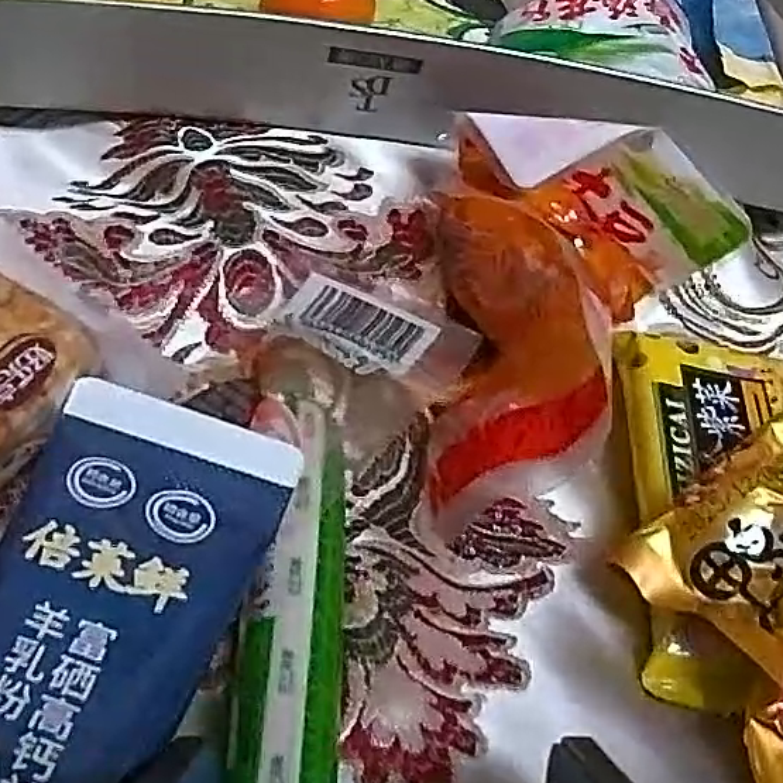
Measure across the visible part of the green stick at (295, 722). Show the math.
Actual span ≈ 1.8 cm
Edge pixels: (229, 719), (339, 724)
Span in pixels = √((339 - 229)² + (724 - 719)²) = 110 px
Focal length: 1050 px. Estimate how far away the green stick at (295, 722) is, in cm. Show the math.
Distance from the camera = focal length × actual span / span in pixels = 1050 × 1.8 / 110 = 17.2 cm
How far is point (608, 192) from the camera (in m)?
0.255
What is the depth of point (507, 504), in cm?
23.0
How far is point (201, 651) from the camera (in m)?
0.165
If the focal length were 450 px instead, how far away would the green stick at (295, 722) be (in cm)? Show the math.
Distance from the camera = focal length × actual span / span in pixels = 450 × 1.8 / 110 = 7.4 cm
